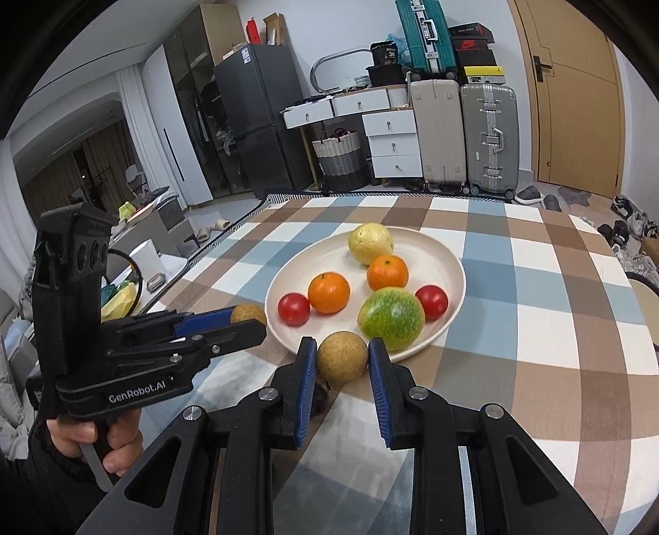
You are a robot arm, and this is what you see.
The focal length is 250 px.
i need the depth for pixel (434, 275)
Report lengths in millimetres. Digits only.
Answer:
266
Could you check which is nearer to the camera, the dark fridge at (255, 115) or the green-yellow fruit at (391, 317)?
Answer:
green-yellow fruit
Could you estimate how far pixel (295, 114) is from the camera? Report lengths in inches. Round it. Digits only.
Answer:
63
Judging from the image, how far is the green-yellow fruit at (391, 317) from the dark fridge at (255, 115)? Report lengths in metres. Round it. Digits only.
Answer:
2.26
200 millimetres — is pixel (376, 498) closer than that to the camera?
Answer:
yes
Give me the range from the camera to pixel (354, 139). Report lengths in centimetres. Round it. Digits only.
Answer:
173
